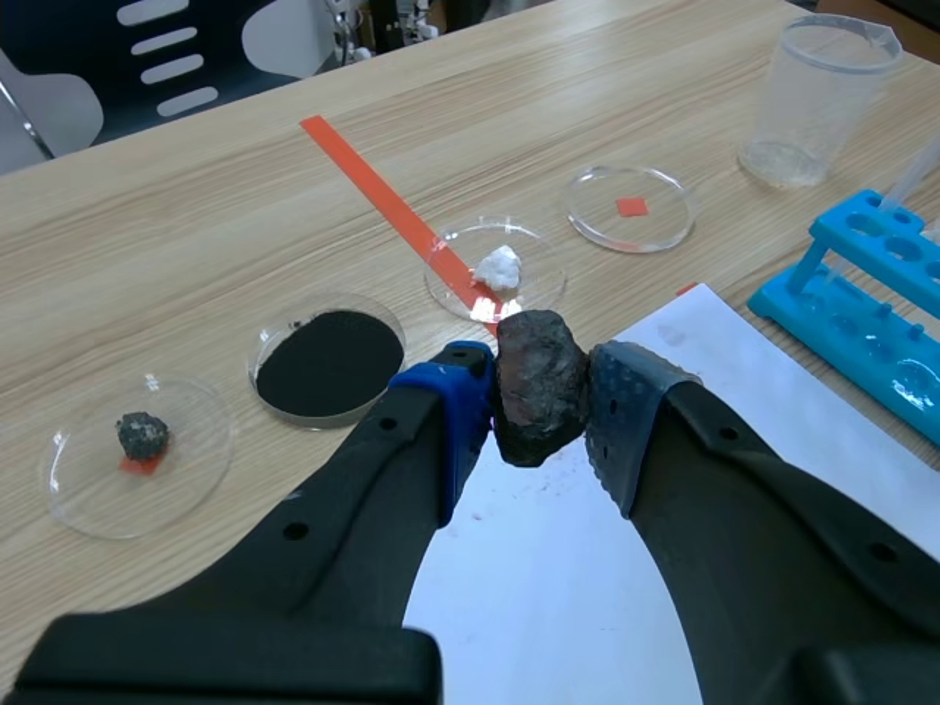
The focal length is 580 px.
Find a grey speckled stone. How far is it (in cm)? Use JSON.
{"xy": [539, 360], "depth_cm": 13.5}
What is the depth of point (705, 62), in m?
0.55
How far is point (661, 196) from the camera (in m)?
0.43
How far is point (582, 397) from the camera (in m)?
0.14
